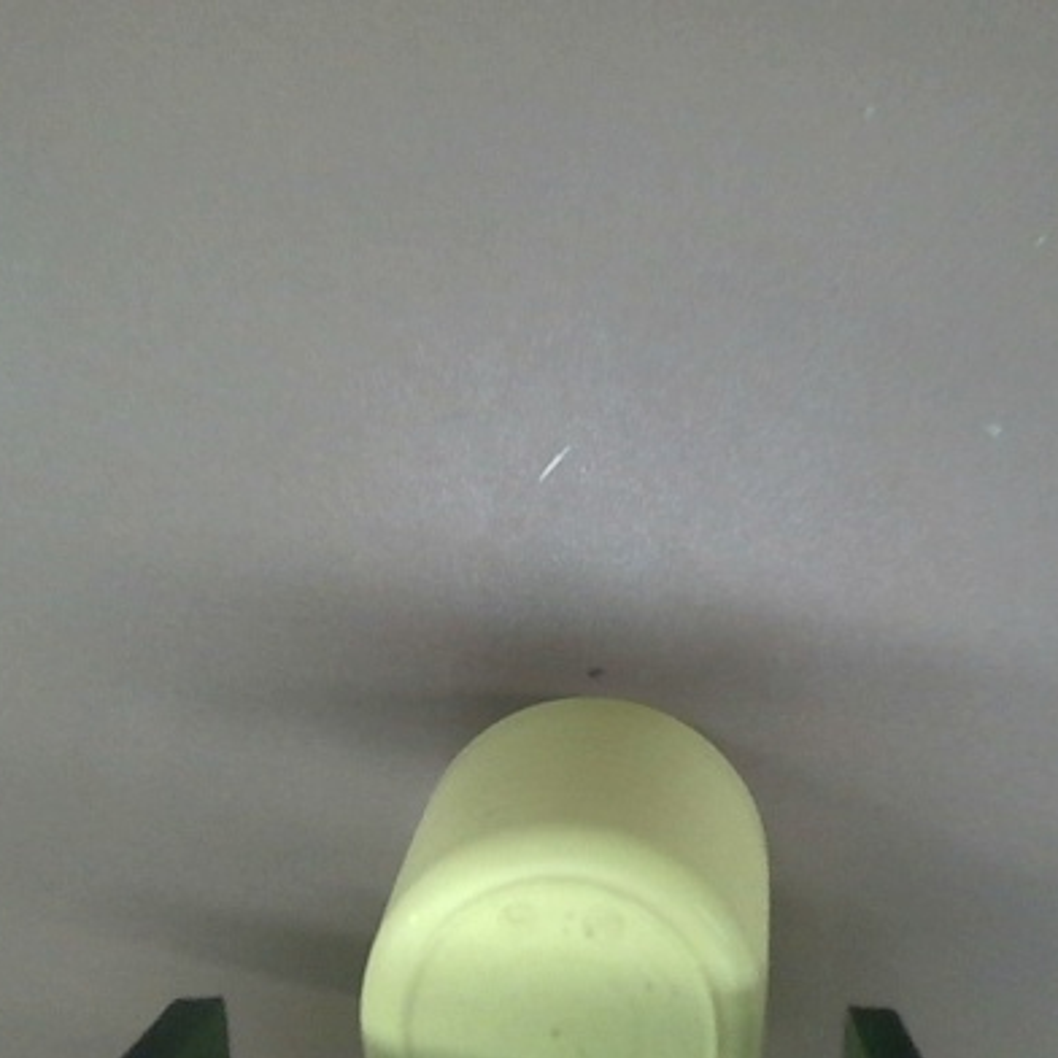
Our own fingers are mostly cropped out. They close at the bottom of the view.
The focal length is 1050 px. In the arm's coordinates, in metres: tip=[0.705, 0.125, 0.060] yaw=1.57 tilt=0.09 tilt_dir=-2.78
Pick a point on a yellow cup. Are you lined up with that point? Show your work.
Yellow cup: at (568, 964)
Spot straight below the gripper: (545, 1032)
Offset right in the picture ≈ 0.005 m
Offset up in the picture ≈ 0.019 m
Picture right, in the arm's axes = (cos(yaw), sin(yaw)) = (cos(1.57), sin(1.57)) = (0.001, 1.000)
Picture up, in the arm's axes = (-sin(yaw), cos(yaw)) = (-1.000, 0.001)
Move = offset right × picture right + offset up × picture up = 0.005 × (0.001, 1.000) + 0.019 × (-1.000, 0.001) = (-0.019, 0.005) m
Goal = tip + move = (0.705, 0.125) + (-0.019, 0.005) = (0.686, 0.130) m
Distance to move = √((-0.019)² + 0.005²) = 0.01965 m
Lined up (within 0.02 m)? 0.01965 < 0.02, so yes
